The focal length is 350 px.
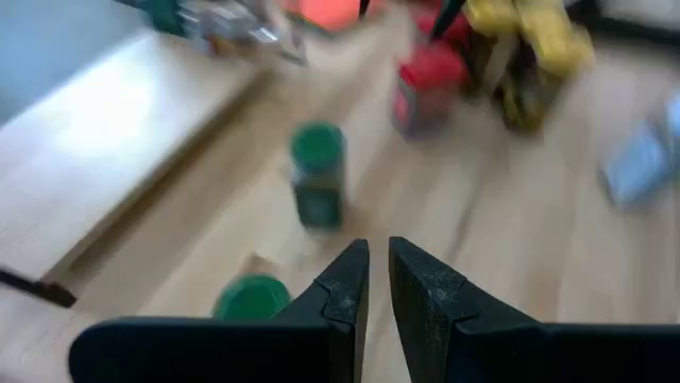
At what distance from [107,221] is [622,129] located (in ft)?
1.89

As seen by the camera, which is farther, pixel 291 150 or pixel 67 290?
pixel 67 290

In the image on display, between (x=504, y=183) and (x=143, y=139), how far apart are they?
386mm

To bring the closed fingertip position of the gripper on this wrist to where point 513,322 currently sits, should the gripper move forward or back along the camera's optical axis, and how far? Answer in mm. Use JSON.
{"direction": "back", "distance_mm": 52}

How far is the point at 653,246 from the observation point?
1.073ft

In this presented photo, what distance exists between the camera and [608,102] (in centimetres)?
44.5

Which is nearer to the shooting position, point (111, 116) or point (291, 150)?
point (291, 150)

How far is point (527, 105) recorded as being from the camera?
36.8cm

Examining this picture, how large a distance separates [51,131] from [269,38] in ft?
0.86

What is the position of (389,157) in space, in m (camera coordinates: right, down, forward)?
(0.054, -0.042, 0.397)

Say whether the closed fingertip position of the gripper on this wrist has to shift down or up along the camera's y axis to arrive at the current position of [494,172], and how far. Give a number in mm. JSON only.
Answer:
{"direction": "up", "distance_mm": 43}

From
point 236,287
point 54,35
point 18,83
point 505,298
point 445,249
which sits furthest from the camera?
point 54,35

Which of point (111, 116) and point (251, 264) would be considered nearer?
point (251, 264)

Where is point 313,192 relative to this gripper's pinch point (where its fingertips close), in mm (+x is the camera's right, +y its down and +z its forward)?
(-34, -21, 178)

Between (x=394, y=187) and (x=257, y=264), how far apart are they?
0.531 feet

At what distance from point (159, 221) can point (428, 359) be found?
34.9 cm

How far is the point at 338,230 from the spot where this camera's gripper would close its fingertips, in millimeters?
235

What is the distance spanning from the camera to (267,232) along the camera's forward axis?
34.4 cm

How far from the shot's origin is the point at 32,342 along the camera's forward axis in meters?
0.29

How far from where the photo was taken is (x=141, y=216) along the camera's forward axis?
0.36 meters

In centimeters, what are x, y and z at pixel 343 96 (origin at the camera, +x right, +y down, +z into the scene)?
(0.2, -13.1, 46.0)

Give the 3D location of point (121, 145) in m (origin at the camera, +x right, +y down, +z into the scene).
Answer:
(-0.228, -0.051, 0.353)

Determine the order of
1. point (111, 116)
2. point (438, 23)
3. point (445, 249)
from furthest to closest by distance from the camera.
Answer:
point (111, 116), point (445, 249), point (438, 23)

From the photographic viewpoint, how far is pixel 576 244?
330mm

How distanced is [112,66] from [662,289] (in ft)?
2.09

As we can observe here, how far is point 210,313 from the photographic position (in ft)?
0.98

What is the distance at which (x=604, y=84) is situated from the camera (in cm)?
46.6
